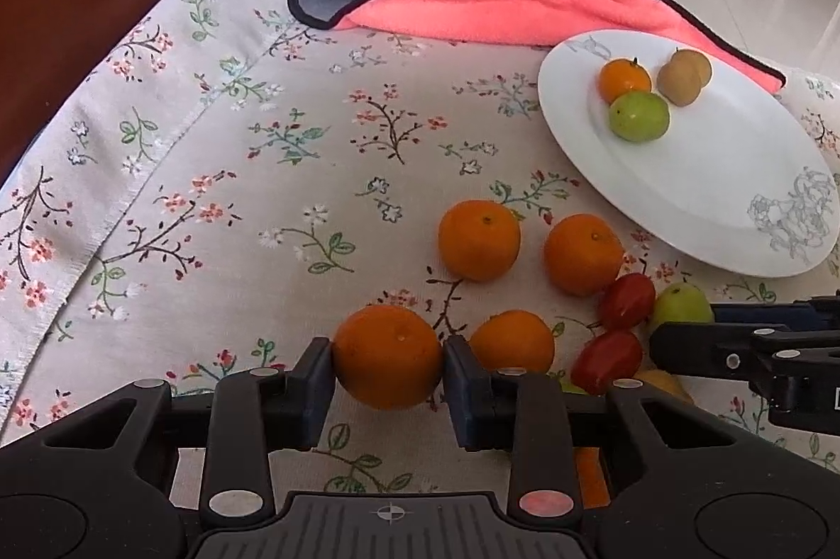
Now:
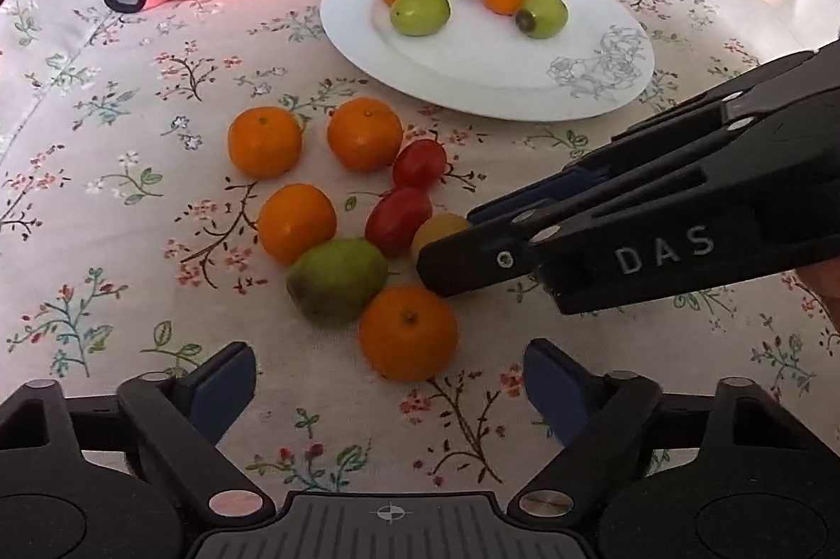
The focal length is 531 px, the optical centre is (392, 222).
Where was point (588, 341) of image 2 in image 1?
hidden
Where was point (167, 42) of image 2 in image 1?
[362, 77]
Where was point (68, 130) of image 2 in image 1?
[242, 156]
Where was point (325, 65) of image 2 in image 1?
[536, 152]
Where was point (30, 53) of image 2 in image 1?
[203, 50]
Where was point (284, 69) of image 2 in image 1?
[494, 146]
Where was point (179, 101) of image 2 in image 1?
[377, 158]
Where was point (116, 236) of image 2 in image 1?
[295, 308]
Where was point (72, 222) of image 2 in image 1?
[241, 275]
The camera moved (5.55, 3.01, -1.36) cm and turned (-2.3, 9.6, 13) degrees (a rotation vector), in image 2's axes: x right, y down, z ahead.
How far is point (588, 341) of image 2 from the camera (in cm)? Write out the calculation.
In image 1: hidden, so can't triangulate
Depth ≈ 18.8 cm
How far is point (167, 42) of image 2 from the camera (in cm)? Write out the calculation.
In image 1: (362, 77)
Lens distortion: too large to triangulate
Depth ≈ 29.4 cm
